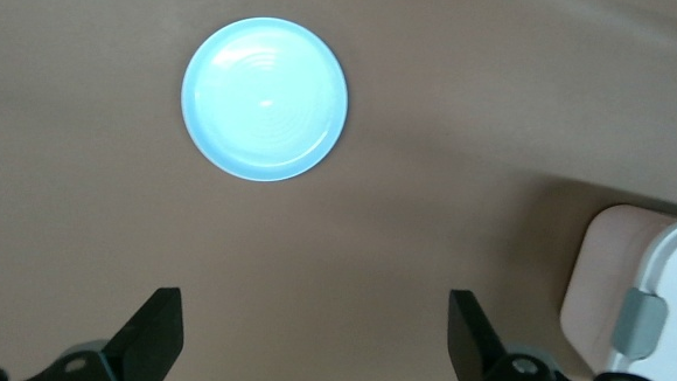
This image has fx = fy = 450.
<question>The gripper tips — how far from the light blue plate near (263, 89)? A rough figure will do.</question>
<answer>15 in</answer>
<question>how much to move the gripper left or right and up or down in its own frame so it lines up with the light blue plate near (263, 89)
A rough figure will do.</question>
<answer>3 in to the left, 4 in up</answer>
